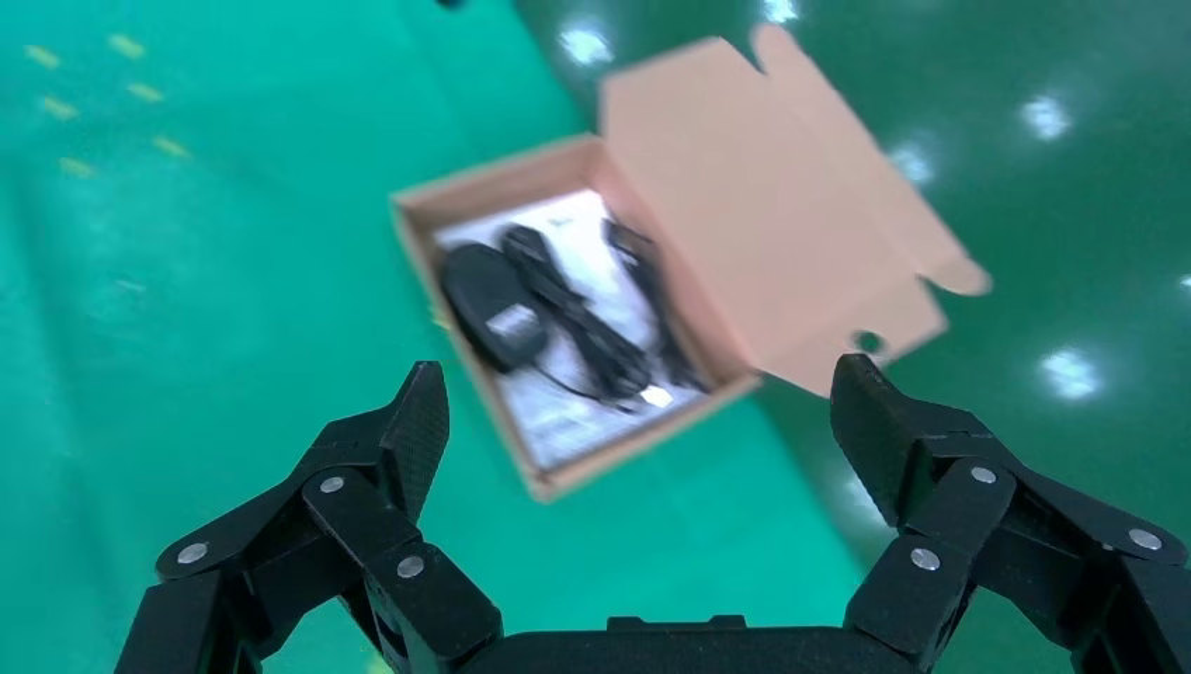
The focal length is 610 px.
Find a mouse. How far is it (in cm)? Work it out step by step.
Pixel: (493, 302)
Edges: (451, 250), (534, 363)
Size in the image = sqrt((534 - 451)^2 + (363 - 250)^2) = 140 px
Physical size ≈ 10.3 cm
Depth = focal length * physical size / size in the image = 610 * 10.3 / 140 = 44.9 cm
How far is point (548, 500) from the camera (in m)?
0.438
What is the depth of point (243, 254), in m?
0.464
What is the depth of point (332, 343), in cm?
45.2
